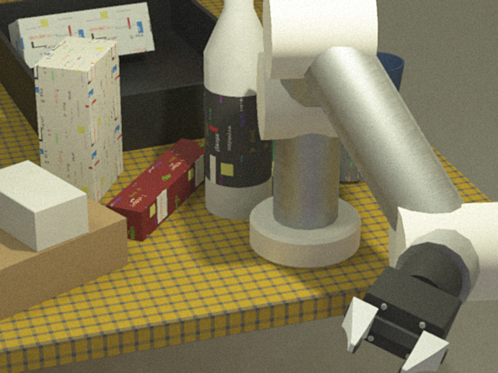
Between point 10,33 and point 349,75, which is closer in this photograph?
point 349,75

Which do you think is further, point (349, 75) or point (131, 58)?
point (131, 58)

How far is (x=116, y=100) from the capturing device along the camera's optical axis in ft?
5.262

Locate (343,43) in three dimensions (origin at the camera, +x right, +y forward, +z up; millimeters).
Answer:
(88, 1286, 134)

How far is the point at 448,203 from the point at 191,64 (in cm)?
78.1

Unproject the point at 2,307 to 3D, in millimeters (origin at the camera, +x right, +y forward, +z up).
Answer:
(-242, 1352, -119)

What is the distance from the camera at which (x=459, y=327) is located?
8.512 ft

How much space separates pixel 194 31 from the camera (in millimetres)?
2010

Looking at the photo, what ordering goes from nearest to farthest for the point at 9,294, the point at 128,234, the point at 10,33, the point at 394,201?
the point at 394,201 < the point at 9,294 < the point at 128,234 < the point at 10,33

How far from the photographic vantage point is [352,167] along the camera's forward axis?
161.6cm

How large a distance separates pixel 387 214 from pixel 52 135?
0.450 meters

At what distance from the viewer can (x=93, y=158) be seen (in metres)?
1.554

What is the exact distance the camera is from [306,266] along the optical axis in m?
1.445

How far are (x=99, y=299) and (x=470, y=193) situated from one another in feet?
1.565

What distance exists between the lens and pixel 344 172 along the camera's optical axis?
1619 millimetres

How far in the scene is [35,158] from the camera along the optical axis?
5.555 ft

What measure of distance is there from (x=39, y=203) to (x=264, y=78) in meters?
0.256

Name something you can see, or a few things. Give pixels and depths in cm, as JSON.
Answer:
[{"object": "box", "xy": [80, 113], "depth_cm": 152.7}]
